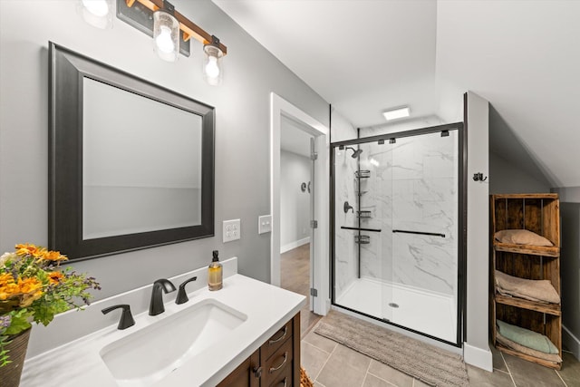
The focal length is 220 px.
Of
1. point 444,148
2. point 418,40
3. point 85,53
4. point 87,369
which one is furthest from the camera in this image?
point 444,148

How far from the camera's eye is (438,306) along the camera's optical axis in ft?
7.89

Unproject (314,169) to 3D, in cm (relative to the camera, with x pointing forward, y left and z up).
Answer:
(249, -28, 27)

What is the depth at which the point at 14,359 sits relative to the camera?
48 centimetres

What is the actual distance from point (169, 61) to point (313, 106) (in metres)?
1.54

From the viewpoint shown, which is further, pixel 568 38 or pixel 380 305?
pixel 380 305

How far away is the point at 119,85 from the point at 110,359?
1015 mm

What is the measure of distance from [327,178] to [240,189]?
1.32 meters

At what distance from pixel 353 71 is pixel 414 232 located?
5.95 ft

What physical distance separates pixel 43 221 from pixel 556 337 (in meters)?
3.18

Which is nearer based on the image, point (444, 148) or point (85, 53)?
point (85, 53)

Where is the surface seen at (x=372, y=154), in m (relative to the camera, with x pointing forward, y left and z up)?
(2.50, -0.95, 0.45)

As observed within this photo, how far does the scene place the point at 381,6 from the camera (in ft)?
4.12

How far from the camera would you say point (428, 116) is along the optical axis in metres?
2.93

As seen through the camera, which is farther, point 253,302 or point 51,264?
point 253,302

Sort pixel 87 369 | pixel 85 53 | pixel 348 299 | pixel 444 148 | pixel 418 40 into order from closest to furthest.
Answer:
pixel 87 369
pixel 85 53
pixel 418 40
pixel 444 148
pixel 348 299

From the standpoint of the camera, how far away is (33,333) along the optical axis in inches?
26.0

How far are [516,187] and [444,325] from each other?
1690 millimetres

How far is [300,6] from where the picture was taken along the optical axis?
127 centimetres

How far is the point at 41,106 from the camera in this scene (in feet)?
2.33

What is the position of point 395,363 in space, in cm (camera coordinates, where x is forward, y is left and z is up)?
(171, -83, -134)

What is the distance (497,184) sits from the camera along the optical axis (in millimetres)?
2475

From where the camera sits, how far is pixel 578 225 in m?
1.70
